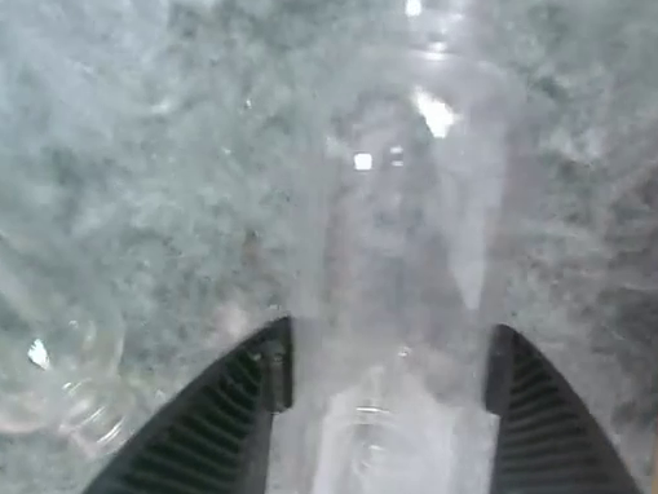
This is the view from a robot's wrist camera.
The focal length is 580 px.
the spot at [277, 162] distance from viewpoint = 13.8 cm
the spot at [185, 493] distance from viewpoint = 8.7 cm
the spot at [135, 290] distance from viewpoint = 15.9 cm
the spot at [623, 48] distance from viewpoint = 11.8 cm
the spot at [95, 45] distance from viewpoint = 13.0 cm
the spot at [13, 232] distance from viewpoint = 15.4 cm
